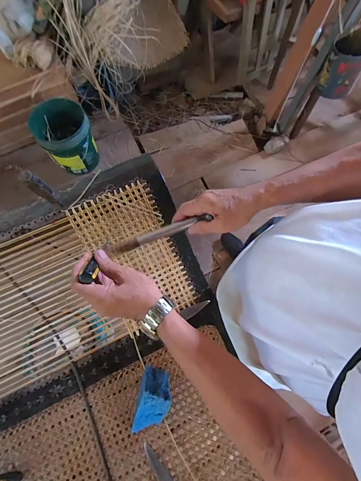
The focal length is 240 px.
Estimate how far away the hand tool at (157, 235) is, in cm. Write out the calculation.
Edges: (106, 252), (212, 216)
True span across the line of sight ≈ 20.4 cm
Apparent span = √((212 − 106)² + (252 − 216)²) = 112 px
Distance = focal length × true span ÷ apparent span = 240 × 20.4 ÷ 112 = 43.7 cm
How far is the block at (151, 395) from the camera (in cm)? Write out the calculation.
Edges: (148, 365), (135, 433)
True span across the line of sight ≈ 13.0 cm
Apparent span = √((148 − 135)² + (433 − 365)²) = 69 px
Distance = focal length × true span ÷ apparent span = 240 × 13.0 ÷ 69 = 45.2 cm
